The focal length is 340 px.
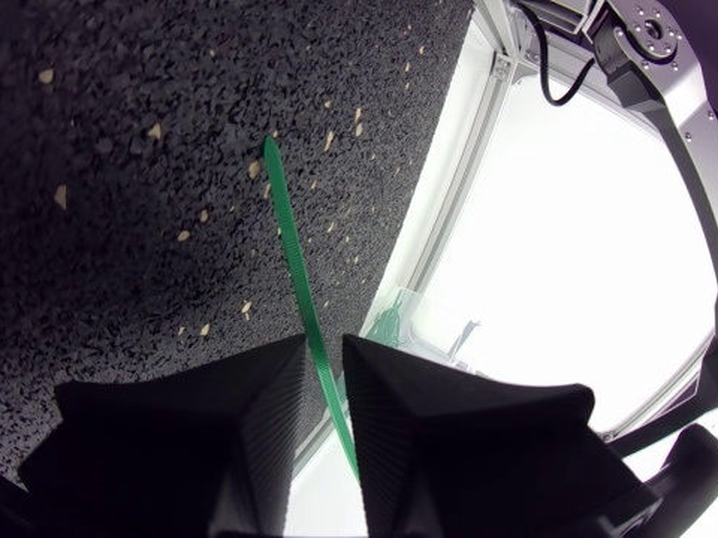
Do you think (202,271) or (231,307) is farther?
(231,307)

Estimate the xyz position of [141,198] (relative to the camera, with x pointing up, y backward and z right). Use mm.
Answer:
(14, -59, -45)

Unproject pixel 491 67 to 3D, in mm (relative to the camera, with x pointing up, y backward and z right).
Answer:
(328, -463, 228)

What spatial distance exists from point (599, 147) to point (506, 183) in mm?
206

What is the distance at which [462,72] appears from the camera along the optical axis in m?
0.306

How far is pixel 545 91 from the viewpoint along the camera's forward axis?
0.189 metres

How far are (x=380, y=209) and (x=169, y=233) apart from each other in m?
0.164

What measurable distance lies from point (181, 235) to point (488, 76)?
573 mm

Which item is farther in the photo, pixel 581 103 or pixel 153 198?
pixel 581 103

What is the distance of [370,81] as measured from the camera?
121 mm

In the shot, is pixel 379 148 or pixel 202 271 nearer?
pixel 202 271

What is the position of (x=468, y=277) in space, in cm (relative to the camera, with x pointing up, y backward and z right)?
(-2.0, -73.0, 24.5)

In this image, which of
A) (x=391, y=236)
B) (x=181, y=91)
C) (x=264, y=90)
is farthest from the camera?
(x=391, y=236)

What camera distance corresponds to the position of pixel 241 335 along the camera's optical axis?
0.433ft

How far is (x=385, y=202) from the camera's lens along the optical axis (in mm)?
222

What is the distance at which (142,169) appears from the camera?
5.6 cm

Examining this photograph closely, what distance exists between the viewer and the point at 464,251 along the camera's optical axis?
0.707 metres

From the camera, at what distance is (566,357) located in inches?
27.17

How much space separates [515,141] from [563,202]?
0.149 meters

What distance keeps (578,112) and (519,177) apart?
0.575 feet

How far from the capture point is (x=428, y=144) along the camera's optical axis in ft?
0.826

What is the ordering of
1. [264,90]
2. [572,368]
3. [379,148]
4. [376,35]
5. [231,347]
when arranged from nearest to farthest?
1. [264,90]
2. [376,35]
3. [231,347]
4. [379,148]
5. [572,368]

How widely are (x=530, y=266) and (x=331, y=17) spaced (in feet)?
2.238
